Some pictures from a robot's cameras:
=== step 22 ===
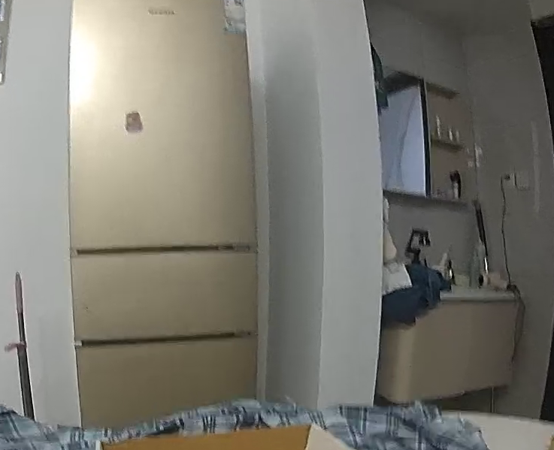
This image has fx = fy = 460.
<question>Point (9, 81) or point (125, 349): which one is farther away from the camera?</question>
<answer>Point (9, 81) is further away.</answer>
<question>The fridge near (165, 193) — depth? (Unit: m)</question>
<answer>I'd estimate 1.23 m.</answer>
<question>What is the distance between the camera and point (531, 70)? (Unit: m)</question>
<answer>Roughly 2.01 m.</answer>
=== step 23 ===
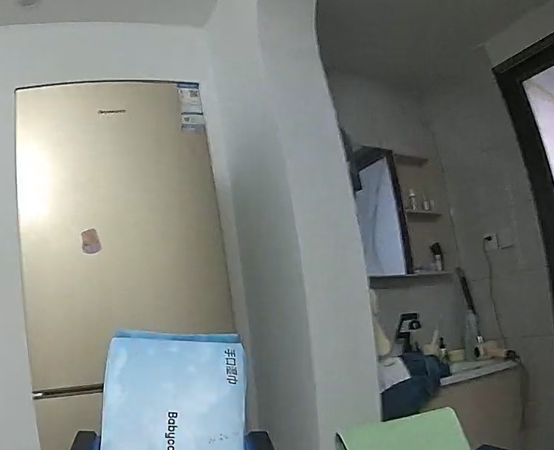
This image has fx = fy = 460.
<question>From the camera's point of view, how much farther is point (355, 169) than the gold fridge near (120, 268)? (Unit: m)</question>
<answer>Roughly 0.58 m farther from the camera.</answer>
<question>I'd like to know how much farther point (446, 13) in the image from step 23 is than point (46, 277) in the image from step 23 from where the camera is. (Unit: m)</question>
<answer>Point (446, 13) in the image from step 23 is 0.91 m farther back.</answer>
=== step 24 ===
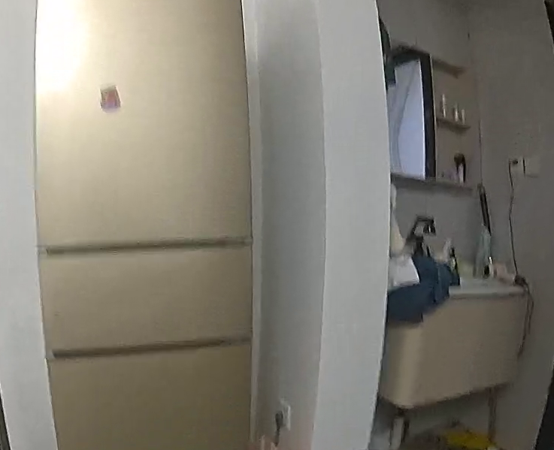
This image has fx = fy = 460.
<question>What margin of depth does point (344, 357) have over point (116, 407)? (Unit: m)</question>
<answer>Something like 0.37 m.</answer>
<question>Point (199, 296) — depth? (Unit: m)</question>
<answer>It's about 1.10 m away.</answer>
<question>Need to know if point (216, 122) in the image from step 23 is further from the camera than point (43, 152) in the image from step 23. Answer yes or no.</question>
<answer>Yes</answer>
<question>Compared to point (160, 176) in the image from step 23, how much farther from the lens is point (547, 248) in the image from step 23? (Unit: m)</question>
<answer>My estimate is 0.67 m.</answer>
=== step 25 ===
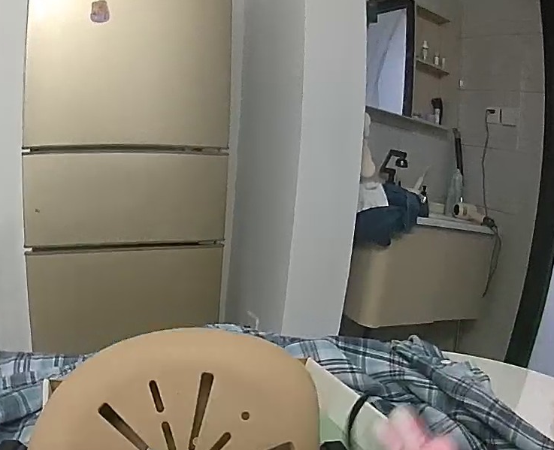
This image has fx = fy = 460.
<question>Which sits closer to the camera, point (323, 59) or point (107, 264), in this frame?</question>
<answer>Point (107, 264), I think.</answer>
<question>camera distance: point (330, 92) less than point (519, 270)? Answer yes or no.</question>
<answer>Yes</answer>
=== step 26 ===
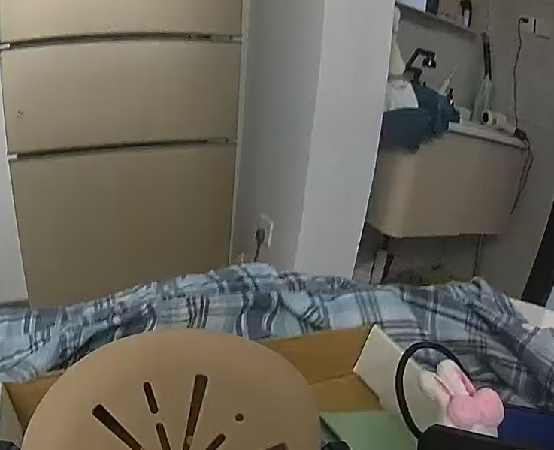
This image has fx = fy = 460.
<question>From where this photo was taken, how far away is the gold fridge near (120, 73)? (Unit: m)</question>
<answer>Depth: 0.91 m.</answer>
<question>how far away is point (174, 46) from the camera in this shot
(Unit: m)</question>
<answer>About 0.94 m from the camera.</answer>
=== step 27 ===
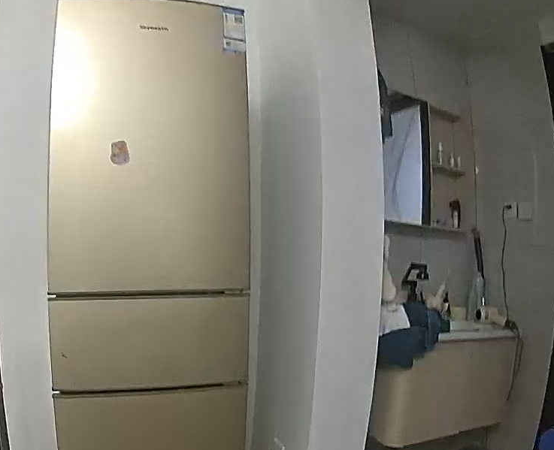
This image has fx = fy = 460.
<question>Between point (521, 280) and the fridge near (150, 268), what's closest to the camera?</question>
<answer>The nearer one is the fridge near (150, 268).</answer>
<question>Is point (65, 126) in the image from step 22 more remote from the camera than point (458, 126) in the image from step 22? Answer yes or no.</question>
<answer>No</answer>
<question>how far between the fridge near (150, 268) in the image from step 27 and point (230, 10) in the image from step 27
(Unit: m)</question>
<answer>It comes to 0.78 m.</answer>
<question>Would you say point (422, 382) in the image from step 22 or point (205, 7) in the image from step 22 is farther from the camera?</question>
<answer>Looks like point (422, 382) in the image from step 22.</answer>
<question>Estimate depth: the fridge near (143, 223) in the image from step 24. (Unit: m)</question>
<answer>Roughly 1.04 m from the viewpoint.</answer>
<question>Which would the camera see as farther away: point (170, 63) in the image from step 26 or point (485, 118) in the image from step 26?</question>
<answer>Point (485, 118) in the image from step 26 sits farther back.</answer>
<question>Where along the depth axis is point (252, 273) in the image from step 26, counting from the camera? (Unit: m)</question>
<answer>Somewhere near 0.36 m.</answer>
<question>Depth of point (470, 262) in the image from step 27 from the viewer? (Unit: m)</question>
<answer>Close to 2.26 m.</answer>
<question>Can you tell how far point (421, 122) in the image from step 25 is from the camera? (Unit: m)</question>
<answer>Depth: 2.13 m.</answer>
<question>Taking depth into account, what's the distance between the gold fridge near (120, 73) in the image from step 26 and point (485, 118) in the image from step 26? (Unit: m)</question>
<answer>Roughly 1.58 m.</answer>
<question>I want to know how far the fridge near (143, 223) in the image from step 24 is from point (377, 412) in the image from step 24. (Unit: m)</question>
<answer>It's about 1.46 m.</answer>
